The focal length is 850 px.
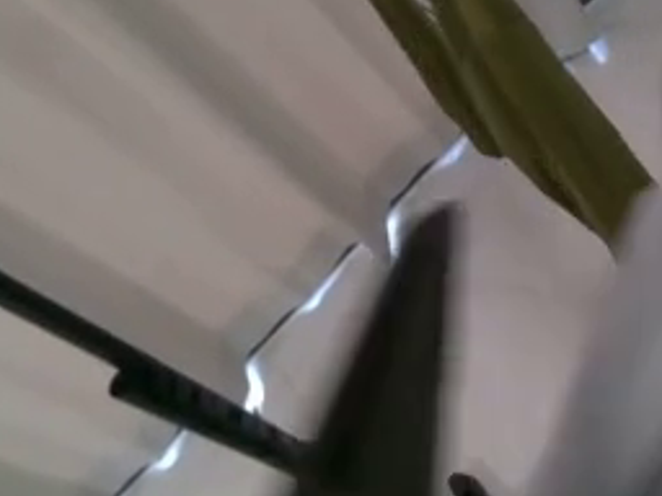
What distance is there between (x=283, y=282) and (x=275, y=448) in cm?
90.0

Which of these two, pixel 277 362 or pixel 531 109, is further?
pixel 277 362

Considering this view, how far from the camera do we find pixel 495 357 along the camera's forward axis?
54.67 inches

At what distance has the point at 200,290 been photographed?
1.609m

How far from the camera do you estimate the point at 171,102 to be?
1.372 m

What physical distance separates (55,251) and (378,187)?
0.592 metres

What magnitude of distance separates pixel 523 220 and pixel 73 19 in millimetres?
798

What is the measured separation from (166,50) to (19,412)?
0.682 metres

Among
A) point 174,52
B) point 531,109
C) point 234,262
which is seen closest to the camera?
point 531,109

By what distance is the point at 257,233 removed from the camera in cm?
158.5

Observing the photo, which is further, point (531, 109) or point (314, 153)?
point (314, 153)

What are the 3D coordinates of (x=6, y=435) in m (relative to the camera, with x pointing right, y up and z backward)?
(-0.547, -0.326, -1.547)

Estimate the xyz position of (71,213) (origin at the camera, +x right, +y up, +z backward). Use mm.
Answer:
(-404, 54, -1421)

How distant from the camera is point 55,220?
1.416 metres

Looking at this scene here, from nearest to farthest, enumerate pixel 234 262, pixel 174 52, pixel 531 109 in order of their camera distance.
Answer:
pixel 531 109 < pixel 174 52 < pixel 234 262

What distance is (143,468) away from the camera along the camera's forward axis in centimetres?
174.0

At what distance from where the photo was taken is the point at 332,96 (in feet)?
4.967

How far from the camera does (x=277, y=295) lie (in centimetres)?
168.5

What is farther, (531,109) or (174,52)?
(174,52)

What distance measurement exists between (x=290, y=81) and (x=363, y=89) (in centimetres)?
14.7

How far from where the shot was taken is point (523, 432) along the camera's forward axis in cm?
128.1

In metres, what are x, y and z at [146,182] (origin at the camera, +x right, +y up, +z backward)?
(-0.292, 0.106, -1.435)

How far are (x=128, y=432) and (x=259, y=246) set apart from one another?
0.440 metres
